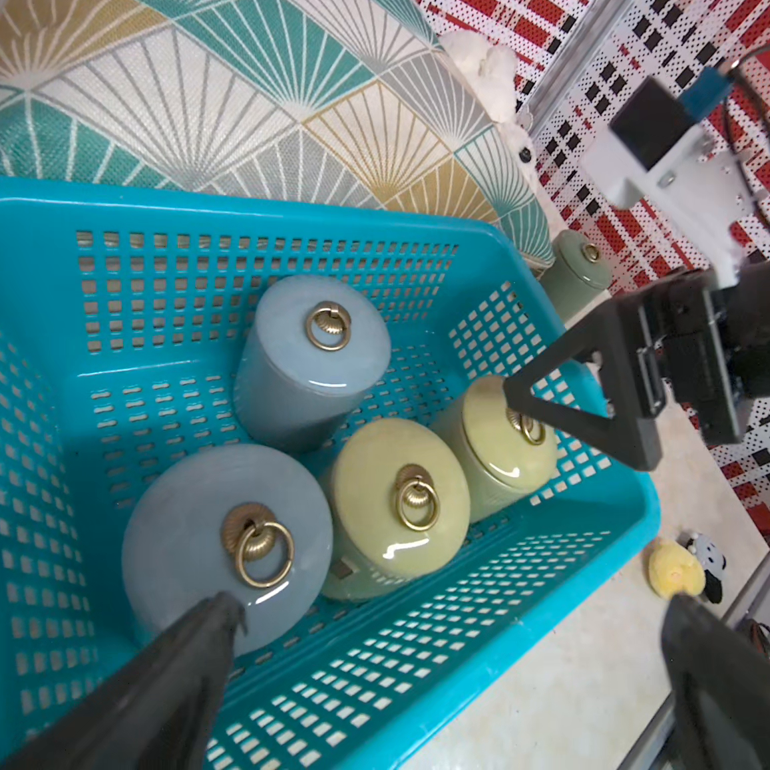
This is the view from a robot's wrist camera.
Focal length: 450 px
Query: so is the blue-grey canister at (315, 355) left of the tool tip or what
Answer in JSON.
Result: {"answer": true}
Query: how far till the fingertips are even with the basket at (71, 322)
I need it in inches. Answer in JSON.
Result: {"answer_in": 6.3}
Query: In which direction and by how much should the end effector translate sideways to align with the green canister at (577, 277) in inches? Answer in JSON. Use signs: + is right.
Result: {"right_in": 5.8}
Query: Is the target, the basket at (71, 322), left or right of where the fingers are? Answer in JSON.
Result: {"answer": "left"}
